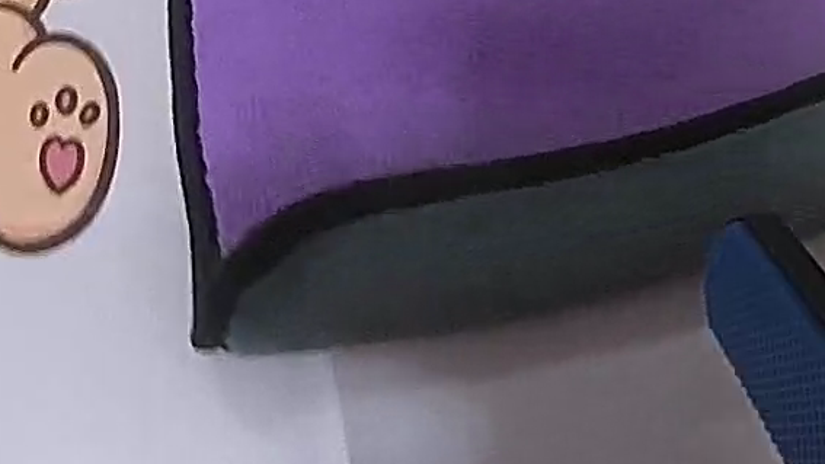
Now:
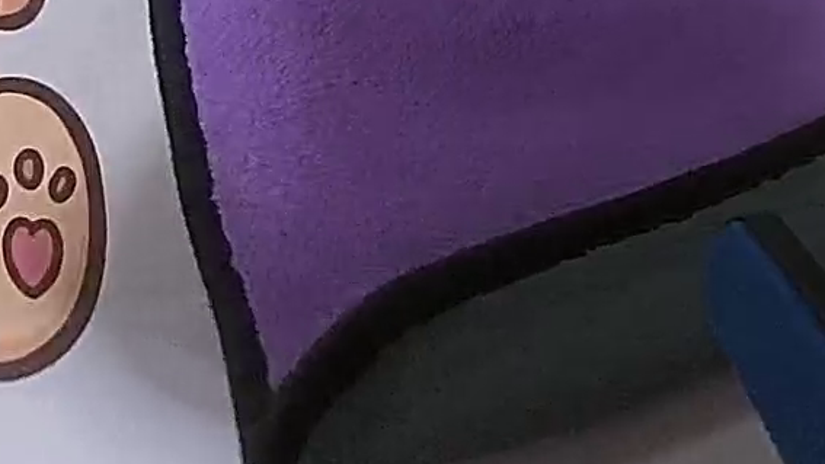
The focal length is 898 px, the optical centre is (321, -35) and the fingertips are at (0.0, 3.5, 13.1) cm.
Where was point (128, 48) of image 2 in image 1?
[151, 16]
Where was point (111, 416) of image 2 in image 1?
[102, 285]
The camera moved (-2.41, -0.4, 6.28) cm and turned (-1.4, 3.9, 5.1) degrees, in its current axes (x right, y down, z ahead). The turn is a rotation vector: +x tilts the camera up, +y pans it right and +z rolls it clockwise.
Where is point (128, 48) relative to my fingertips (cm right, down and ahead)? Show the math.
In image 1: (151, 16)
Lens distortion: small
Corrected for the turn = (151, 16) rotated by (1.4, -3.9, -5.1) degrees = (91, 12)
Disparity in x = 91 - 128 = -37 px
Pixels from centre = 91 - 321 = -230 px
Depth = (focal length * move right - pixels from centre * move ahead) / disparity = (898 * (-2.41) - (-230) * 6.28) / (-37) = (-2164.18 - (-1444.4)) / (-37) = -719.78 / (-37) = 19.5 cm
Right of the camera = (x - centre x) * depth / focal length = (128 - 321) * 19.5 / 898 = -4.2 cm
Down from the camera = (y - centre y) * depth / focal length = (48 - (-35)) * 19.5 / 898 = 1.8 cm
From the fingertips = (right, down, depth) - fingertips = (-4.2, 1.8, 19.5) - (0.0, 3.5, 13.1) = (-4.2, -1.7, 6.4) cm
Is that point where the fingertips would close? no
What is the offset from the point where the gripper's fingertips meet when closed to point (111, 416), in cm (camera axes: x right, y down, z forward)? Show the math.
In image 1: (102, 285)
Lens distortion: too large to triangulate
Depth by eye ~ 16.2 cm
Right of the camera ~ -4.3 cm
Down from the camera ~ 9.2 cm
From the fingertips = (right, down, depth) - fingertips = (-4.3, 9.2, 16.2) - (0.0, 3.5, 13.1) = (-4.3, 5.7, 3.1) cm
Is that point where the fingertips would close? no
